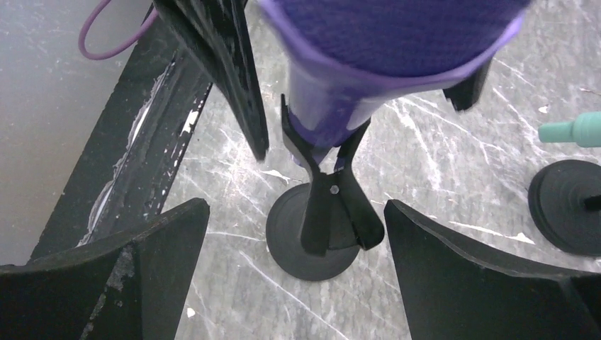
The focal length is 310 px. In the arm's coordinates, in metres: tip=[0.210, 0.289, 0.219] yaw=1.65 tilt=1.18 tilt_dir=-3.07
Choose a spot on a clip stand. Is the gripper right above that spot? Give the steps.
Clip stand: pixel (324, 222)
Where the gripper would land: (298, 240)
Error right in the picture: about 0.014 m
Error up in the picture: about -0.008 m (as if seen from straight overhead; perspective puts the point's pixel above the landing spot)
Picture right, in the arm's axes = (cos(yaw), sin(yaw)) = (cos(1.65), sin(1.65)) = (-0.079, 0.997)
Picture up, in the arm's axes = (-sin(yaw), cos(yaw)) = (-0.997, -0.079)
Move = error right * picture right + error up * picture up = 0.014 * (-0.079, 0.997) + (-0.008) * (-0.997, -0.079) = (0.007, 0.015) m
Goal = tip + move = (0.210, 0.289) + (0.007, 0.015) = (0.217, 0.304) m
Length of the move = sqrt(0.007^2 + 0.015^2) = 0.017 m
Lined up (within 0.02 m)? 0.017 < 0.02, so yes
